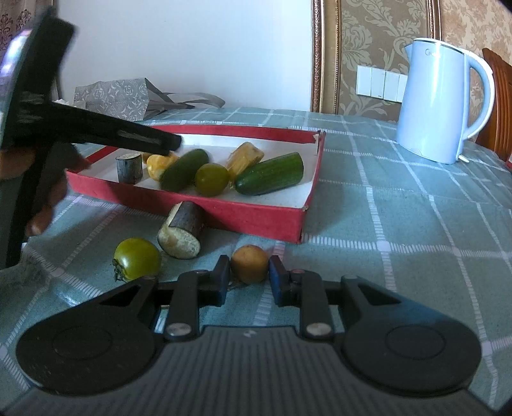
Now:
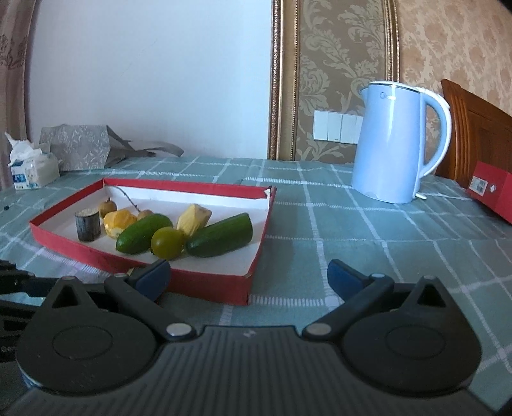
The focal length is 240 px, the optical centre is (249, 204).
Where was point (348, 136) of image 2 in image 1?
[392, 93]
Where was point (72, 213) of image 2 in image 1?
[113, 159]
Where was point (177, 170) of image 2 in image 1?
[220, 118]
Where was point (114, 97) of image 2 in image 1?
[149, 54]
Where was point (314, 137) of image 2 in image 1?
[357, 92]
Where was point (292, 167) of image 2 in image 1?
[336, 119]
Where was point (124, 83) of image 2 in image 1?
[160, 40]
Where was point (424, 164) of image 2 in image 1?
[468, 126]
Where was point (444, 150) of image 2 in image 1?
[487, 115]
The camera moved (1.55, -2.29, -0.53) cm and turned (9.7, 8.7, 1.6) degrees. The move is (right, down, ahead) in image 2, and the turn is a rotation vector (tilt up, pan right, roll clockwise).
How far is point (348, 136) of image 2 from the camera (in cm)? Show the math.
Match in image 1: (392, 93)
Lens distortion: too large to triangulate
Depth ≈ 66.4 cm
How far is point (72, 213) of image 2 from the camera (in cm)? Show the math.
Match in image 1: (113, 159)
Lens distortion: too large to triangulate
Depth ≈ 31.2 cm
